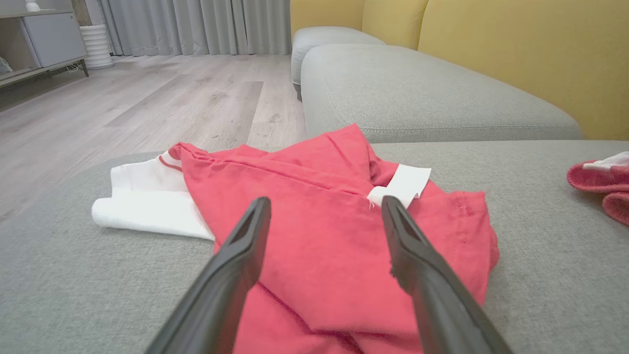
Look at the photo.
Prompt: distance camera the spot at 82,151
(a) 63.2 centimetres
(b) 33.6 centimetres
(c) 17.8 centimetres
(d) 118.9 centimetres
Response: d

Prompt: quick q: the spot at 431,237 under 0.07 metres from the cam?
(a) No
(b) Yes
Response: a

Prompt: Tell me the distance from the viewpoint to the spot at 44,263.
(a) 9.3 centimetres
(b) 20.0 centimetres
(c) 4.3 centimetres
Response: b

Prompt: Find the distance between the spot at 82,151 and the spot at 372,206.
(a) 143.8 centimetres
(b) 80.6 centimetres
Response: a

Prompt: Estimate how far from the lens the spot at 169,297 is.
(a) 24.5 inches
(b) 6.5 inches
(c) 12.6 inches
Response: b

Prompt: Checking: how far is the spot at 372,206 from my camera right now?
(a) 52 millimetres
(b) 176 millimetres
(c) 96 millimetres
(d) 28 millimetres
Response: b

